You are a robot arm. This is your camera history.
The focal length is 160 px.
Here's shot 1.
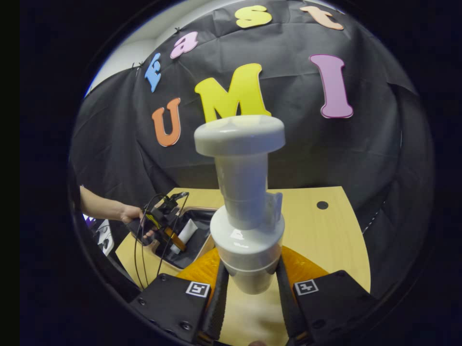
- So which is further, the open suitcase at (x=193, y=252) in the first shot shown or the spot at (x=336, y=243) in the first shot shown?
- the open suitcase at (x=193, y=252) in the first shot shown
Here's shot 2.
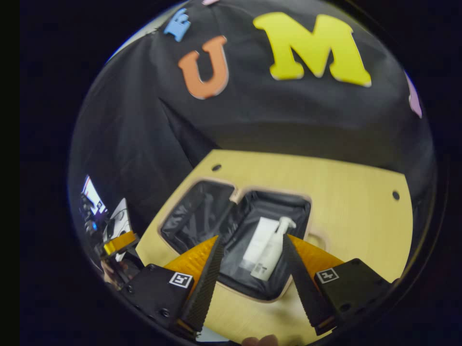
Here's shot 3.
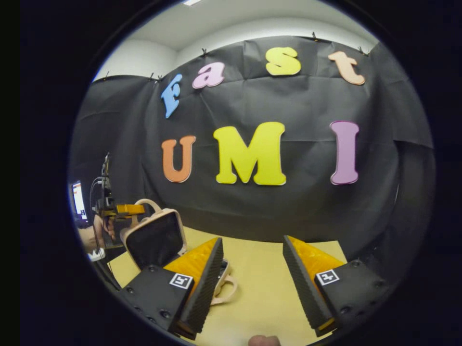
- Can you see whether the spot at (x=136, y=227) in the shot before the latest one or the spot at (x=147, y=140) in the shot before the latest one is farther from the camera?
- the spot at (x=136, y=227) in the shot before the latest one
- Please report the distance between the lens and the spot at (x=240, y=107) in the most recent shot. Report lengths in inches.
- 28.6in
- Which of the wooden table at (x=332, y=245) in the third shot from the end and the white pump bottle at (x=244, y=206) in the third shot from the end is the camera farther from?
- the wooden table
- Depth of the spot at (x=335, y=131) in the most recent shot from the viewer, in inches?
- 21.7in
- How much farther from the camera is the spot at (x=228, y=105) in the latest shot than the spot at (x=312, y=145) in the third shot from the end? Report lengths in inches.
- 5.6in
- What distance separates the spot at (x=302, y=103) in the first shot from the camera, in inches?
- 21.2in
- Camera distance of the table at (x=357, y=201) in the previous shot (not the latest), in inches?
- 14.7in
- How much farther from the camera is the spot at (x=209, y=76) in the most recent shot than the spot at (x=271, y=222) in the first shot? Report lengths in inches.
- 26.9in
